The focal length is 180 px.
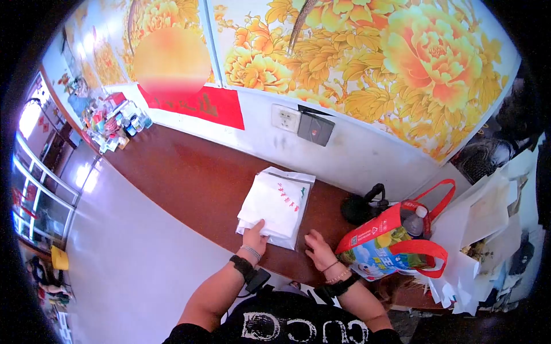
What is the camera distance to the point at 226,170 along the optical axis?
0.759 metres

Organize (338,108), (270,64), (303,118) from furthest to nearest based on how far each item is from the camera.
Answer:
(303,118)
(338,108)
(270,64)

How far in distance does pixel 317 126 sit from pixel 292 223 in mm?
290

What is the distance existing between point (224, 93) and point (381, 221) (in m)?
0.535

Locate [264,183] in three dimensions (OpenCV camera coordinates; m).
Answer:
(-0.055, -0.005, 0.585)

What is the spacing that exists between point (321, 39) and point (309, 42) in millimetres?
23

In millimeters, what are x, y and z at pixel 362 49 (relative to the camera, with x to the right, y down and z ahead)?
(135, -226, 207)

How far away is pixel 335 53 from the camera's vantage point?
9.35 inches

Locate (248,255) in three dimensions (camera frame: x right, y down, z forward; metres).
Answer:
(-0.084, 0.179, 0.418)

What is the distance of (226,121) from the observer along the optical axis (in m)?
0.566

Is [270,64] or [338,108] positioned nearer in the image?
[270,64]

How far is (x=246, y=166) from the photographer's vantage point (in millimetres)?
748

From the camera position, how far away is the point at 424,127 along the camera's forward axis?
0.879 ft

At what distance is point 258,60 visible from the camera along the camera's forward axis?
306mm

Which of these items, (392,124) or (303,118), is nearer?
(392,124)

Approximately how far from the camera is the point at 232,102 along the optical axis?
47.5 cm

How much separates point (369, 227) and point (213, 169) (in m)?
0.669

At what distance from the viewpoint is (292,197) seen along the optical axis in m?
0.560

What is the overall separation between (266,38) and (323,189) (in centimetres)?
53.7

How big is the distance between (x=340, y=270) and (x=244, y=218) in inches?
12.22

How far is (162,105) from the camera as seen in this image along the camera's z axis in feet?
2.019

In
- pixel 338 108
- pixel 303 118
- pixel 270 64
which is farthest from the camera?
pixel 303 118
